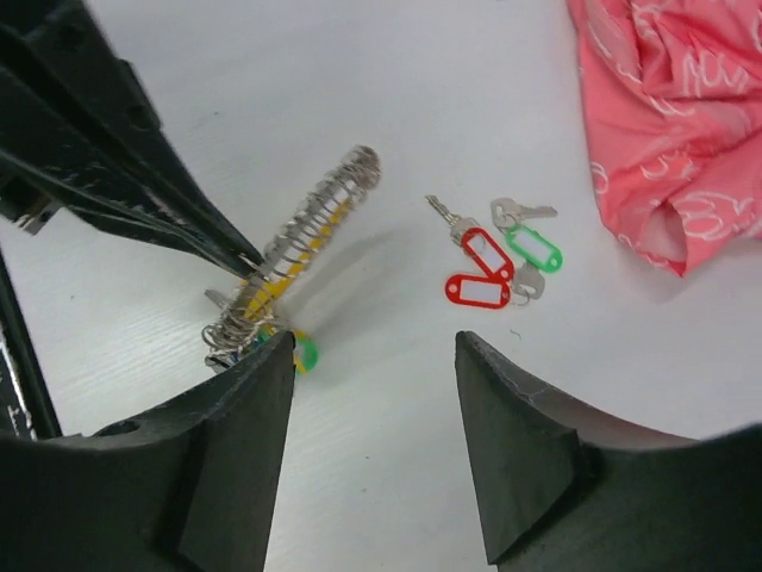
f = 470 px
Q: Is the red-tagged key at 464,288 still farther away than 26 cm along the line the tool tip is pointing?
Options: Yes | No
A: No
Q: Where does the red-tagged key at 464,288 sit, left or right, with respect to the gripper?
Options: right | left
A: right
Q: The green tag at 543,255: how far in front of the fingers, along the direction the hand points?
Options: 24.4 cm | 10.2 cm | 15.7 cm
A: 15.7 cm
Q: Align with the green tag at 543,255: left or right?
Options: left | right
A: right
